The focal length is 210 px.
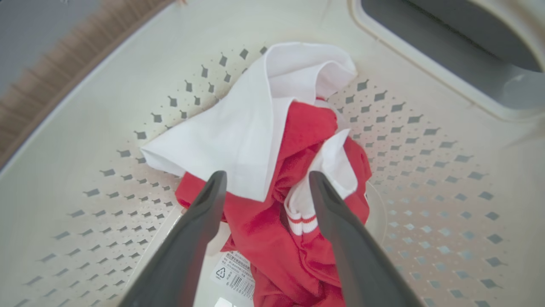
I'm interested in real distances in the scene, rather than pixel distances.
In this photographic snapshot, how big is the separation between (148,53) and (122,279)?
8.24 inches

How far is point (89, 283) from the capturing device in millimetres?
170

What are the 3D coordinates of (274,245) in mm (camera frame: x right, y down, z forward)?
(0, 58, 144)

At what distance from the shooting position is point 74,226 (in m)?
0.14

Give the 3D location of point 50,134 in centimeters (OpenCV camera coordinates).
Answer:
(-10.7, -1.3, 9.2)

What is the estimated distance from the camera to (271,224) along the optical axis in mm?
144

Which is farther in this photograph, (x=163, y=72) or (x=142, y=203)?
(x=142, y=203)

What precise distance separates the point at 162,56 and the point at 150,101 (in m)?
0.03

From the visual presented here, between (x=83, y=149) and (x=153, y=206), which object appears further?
(x=153, y=206)

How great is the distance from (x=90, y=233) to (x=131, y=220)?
0.04 meters

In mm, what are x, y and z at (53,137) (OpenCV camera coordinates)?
(-108, -12, 94)

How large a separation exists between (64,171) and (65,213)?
1.41 inches

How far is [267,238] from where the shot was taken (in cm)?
14.2

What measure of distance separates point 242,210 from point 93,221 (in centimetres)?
12.0

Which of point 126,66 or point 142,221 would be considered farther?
point 142,221

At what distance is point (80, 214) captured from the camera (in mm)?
136

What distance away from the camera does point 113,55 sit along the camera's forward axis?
9.3 centimetres

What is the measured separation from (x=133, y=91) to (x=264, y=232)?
0.386 feet

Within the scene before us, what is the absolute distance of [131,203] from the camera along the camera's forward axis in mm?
177

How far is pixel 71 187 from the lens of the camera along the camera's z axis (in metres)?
0.12

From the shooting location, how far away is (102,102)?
105 mm
